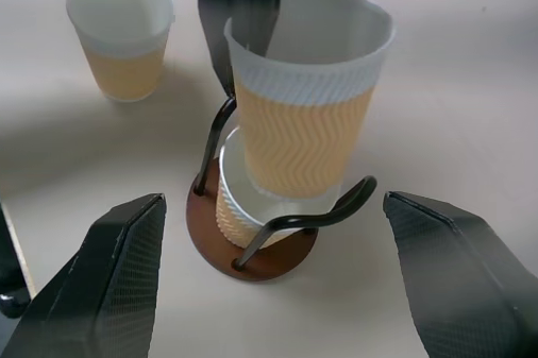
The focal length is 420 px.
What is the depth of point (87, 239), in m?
0.074
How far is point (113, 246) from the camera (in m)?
0.071
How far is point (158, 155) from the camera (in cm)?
34.1
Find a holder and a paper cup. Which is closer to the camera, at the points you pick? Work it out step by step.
Holder: at (204, 234), depth ≈ 31.6 cm
Paper cup: at (303, 96), depth ≈ 16.6 cm
Comparison: 16.6 < 31.6
Closer to the camera: paper cup
